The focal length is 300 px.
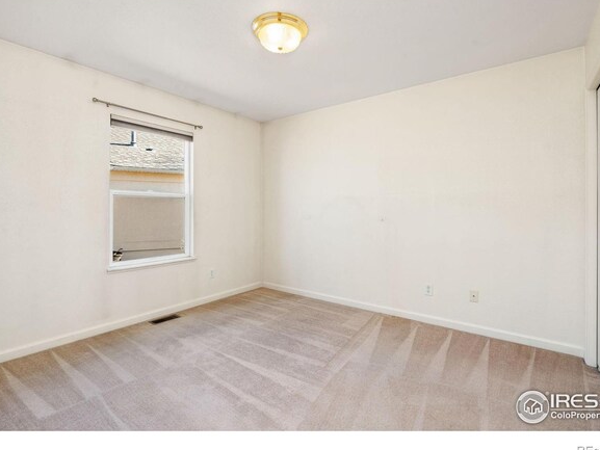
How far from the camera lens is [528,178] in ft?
8.24

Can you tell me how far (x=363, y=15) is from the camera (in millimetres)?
1993

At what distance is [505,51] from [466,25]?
61 centimetres

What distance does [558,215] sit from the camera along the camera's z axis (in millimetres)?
2392

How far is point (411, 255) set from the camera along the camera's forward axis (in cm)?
320

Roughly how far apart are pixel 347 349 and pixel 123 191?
2.71m

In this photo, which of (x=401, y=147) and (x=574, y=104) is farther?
(x=401, y=147)

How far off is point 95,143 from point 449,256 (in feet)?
11.9

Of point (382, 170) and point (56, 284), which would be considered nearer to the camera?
point (56, 284)

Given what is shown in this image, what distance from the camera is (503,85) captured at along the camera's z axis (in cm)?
261

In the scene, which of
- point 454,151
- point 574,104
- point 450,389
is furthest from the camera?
point 454,151

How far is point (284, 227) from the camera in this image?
4.36 metres

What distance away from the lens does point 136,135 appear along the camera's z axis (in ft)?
10.7

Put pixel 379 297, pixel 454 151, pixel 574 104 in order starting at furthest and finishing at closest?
pixel 379 297, pixel 454 151, pixel 574 104

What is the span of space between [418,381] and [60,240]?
315cm

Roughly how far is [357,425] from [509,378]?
124 centimetres

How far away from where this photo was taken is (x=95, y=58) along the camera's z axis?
264 cm

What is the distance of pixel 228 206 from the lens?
4.12m

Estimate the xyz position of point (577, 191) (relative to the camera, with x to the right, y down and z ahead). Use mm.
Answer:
(2263, -272, 2321)

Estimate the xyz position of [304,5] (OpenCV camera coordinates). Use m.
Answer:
(0.03, -1.44, 1.92)

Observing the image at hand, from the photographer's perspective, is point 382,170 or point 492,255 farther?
point 382,170

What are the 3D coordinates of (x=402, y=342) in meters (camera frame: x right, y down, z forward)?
(0.94, 1.07, 2.67)

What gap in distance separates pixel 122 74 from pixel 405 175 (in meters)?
3.05
